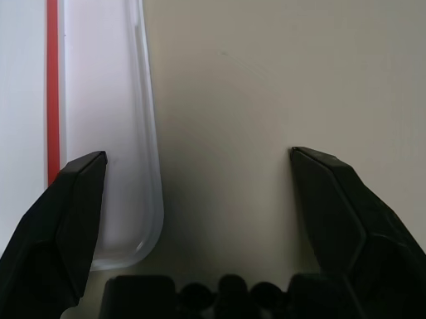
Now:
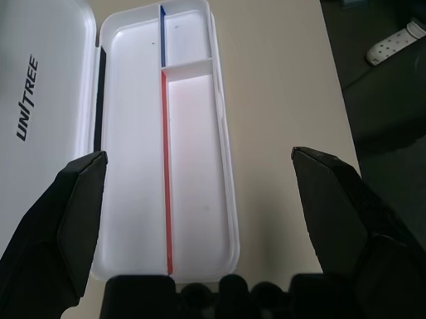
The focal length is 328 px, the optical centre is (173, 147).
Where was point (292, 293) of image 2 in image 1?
on the gripper
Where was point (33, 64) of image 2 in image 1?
out of view
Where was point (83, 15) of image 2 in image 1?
out of view
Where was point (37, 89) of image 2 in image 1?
out of view
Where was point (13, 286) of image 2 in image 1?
on the gripper
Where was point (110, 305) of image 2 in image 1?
on the gripper
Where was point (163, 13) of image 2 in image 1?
out of view
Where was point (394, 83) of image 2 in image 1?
out of view
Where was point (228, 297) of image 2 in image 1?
on the gripper
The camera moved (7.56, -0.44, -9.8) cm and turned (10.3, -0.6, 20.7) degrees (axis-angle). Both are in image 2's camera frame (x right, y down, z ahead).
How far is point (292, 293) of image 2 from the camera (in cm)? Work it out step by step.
Match in image 1: it moves with the camera, so can't triangulate
Depth ≈ 6.1 cm
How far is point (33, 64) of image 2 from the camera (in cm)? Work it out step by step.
Match in image 1: out of view, so can't triangulate
Depth ≈ 19.1 cm
